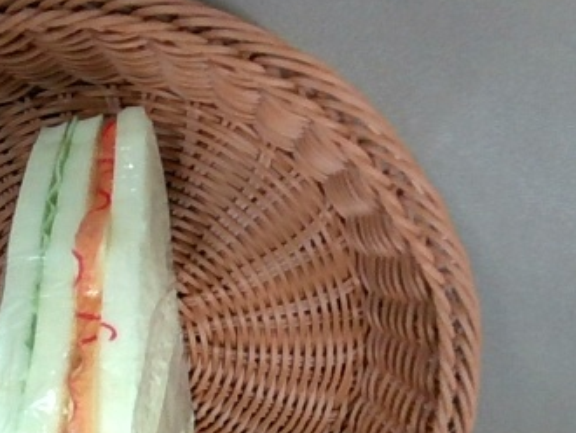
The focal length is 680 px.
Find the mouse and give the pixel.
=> No mouse in view
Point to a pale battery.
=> Not visible
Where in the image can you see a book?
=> Book not visible
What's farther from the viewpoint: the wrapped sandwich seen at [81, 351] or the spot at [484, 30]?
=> spot at [484, 30]
